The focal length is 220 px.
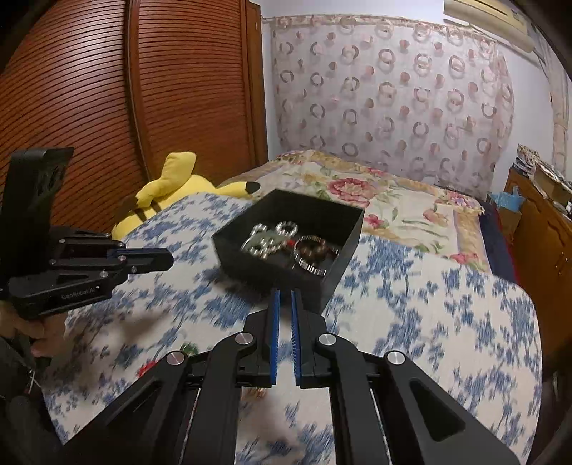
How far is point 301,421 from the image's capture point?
128 millimetres

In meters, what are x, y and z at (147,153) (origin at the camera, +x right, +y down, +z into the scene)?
(-0.557, -0.355, 0.719)

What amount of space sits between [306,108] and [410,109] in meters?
0.992

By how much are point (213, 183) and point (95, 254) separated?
3.482 ft

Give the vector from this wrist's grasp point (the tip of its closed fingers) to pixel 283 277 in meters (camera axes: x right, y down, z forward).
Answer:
(-0.002, -0.005, 0.064)

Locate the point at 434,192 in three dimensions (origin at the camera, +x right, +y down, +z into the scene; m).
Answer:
(0.855, -0.277, 1.031)

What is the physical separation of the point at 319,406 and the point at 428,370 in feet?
0.346

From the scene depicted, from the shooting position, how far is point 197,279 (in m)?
0.255

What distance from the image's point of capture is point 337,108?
172.5 cm

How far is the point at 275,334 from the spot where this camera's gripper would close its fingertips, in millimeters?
45

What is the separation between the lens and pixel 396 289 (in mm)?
224

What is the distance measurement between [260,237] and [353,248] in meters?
0.117

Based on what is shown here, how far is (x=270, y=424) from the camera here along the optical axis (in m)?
0.126

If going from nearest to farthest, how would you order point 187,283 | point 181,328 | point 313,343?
point 313,343 → point 181,328 → point 187,283

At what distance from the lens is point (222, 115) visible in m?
1.006

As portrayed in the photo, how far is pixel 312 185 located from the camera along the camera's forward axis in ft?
3.564

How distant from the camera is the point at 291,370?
0.165 m

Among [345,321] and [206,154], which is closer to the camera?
[345,321]

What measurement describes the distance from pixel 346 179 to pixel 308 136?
1.124m

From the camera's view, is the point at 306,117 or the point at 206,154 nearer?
the point at 206,154

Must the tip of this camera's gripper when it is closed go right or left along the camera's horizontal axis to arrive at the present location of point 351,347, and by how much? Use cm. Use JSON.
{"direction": "right", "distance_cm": 2.4}

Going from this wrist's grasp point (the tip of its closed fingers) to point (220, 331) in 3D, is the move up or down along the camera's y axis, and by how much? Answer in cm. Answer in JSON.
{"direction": "down", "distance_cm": 5.2}

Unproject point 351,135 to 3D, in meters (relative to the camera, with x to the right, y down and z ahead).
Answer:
(0.622, -0.987, 1.812)

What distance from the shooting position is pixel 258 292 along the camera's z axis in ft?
0.772

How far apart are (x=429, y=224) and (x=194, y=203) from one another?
0.897m

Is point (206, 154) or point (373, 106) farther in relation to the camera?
point (373, 106)

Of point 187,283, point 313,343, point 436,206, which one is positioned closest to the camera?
point 313,343
